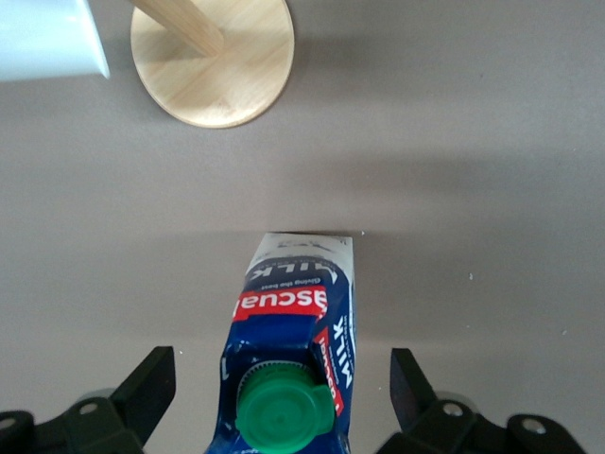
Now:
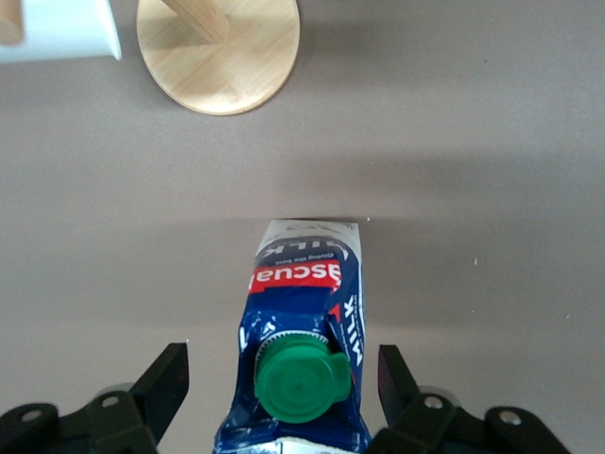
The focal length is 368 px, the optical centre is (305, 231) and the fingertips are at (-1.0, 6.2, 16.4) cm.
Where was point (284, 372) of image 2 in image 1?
[265, 405]
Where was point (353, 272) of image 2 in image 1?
[342, 294]
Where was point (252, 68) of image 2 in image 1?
[246, 81]
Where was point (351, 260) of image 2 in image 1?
[340, 282]
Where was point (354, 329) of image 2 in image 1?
[343, 350]
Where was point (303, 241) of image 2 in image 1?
[292, 263]
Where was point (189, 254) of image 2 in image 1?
[183, 266]
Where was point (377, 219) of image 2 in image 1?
[372, 233]
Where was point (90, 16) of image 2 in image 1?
[76, 37]
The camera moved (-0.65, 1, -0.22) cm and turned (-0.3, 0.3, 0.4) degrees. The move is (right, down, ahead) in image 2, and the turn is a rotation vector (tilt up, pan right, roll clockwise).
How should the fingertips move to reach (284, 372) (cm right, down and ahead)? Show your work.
Same point in image 1: (265, 405)
Lens distortion: small
Corrected for the turn = (265, 405) rotated by (0.3, -0.3, -0.4) degrees = (264, 403)
Parallax in y = 403 - 372 = 31 px
Pixels from centre = 403 - 231 = 172 px
Depth = (focal length × move down - pixels from centre × move ahead) / parallax = (368 × 1 - 172 × (-0.22)) / 31 = (368 - (-37.84)) / 31 = 405.84 / 31 = 13.1 cm
Right of the camera = (x - centre x) × depth / focal length = (284 - 305) × 13.1 / 368 = -0.7 cm
Down from the camera = (y - centre y) × depth / focal length = (372 - 231) × 13.1 / 368 = 5.0 cm
From the fingertips = (right, down, depth) - fingertips = (-0.7, 5.0, 13.1) - (-1.0, 6.2, 16.4) = (0.3, -1.2, -3.3) cm
Would the fingertips close on that exact spot? maybe
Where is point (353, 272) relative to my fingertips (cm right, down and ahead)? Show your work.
Same point in image 1: (342, 294)
Lens distortion: small
Corrected for the turn = (342, 294) rotated by (0.3, -0.3, -0.4) degrees = (340, 292)
Parallax in y = 292 - 272 = 20 px
Pixels from centre = 292 - 231 = 61 px
Depth = (focal length × move down - pixels from centre × move ahead) / parallax = (368 × 1 - 61 × (-0.22)) / 20 = (368 - (-13.42)) / 20 = 381.42 / 20 = 19.1 cm
Right of the camera = (x - centre x) × depth / focal length = (353 - 305) × 19.1 / 368 = 2.5 cm
Down from the camera = (y - centre y) × depth / focal length = (272 - 231) × 19.1 / 368 = 2.1 cm
From the fingertips = (right, down, depth) - fingertips = (2.5, 2.1, 19.1) - (-1.0, 6.2, 16.4) = (3.5, -4.1, 2.7) cm
Would the fingertips close on that exact spot? no
